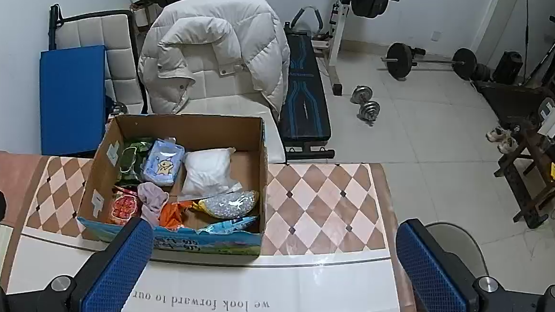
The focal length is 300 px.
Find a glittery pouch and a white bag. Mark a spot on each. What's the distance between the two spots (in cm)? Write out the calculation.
Glittery pouch: at (231, 205), depth ~ 52.8 cm
White bag: at (207, 168), depth ~ 55.2 cm
Offset across the image ~ 8.1 cm
Depth offset = 55.2 - 52.8 = 2.4 cm
Distance = sqrt(offset across the image**2 + depth offset**2) = sqrt(8.1**2 + 2.4**2) = 8.4 cm
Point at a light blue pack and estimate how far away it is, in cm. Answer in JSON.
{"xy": [165, 164], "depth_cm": 58.0}
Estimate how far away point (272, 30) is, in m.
1.046
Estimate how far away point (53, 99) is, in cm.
88.9
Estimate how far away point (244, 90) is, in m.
1.197
